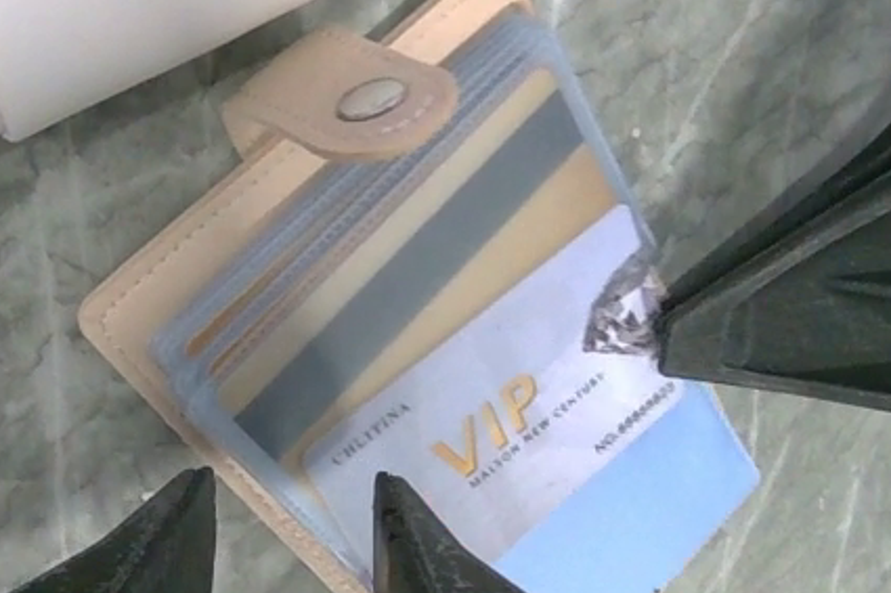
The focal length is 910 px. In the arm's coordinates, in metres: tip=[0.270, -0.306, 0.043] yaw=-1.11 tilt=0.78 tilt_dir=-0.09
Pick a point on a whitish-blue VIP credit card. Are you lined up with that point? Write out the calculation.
Whitish-blue VIP credit card: pixel (533, 441)
Where the gripper would land if lowered vertically: (252, 458)
Error right in the picture ≈ 0.064 m
Error up in the picture ≈ -0.005 m
Picture right, in the arm's axes = (cos(yaw), sin(yaw)) = (cos(-1.11), sin(-1.11)) = (0.445, -0.896)
Picture up, in the arm's axes = (-sin(yaw), cos(yaw)) = (0.896, 0.445)
Move = error right × picture right + error up × picture up = 0.064 × (0.445, -0.896) + (-0.005) × (0.896, 0.445) = (0.024, -0.060) m
New position = tip + move = (0.270, -0.306) + (0.024, -0.060) = (0.294, -0.366) m
Length of the move = √(0.024² + (-0.060)²) = 0.065 m
Lined up (within 0.02 m)? 0.065 ≥ 0.02, so no
